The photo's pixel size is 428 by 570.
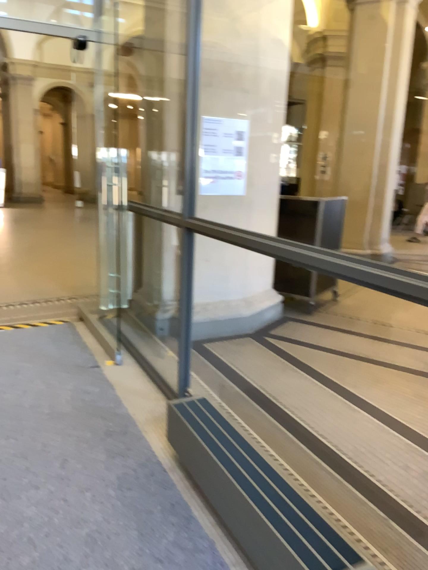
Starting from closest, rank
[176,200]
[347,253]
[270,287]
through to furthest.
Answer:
[347,253]
[176,200]
[270,287]

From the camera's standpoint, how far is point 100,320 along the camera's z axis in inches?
175

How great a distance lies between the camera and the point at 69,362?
3.48m

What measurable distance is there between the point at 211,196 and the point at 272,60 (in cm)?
125

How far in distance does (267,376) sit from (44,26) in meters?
3.23

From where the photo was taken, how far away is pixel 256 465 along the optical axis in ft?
6.08

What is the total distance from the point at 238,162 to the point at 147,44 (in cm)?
119

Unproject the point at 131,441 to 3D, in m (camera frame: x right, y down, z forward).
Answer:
(-0.44, 0.83, 2.52)

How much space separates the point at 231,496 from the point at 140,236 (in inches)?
110

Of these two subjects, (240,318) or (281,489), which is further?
(240,318)

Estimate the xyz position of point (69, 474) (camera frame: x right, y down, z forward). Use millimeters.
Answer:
(-679, 891, 2238)

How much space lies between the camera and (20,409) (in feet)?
9.14

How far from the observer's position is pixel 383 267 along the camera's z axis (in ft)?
4.56

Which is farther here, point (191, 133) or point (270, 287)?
point (270, 287)

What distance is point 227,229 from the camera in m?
2.14

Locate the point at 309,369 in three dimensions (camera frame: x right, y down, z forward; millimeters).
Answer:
(710, 646, 3592)

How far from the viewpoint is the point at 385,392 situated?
129 inches

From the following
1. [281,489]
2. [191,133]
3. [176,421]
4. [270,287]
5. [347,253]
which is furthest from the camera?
[270,287]

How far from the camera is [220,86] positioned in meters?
3.81

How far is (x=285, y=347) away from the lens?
4.04 m

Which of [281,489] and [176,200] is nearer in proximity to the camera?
[281,489]

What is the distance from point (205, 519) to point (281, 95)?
3416 millimetres

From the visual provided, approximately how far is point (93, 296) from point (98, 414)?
7.76 feet
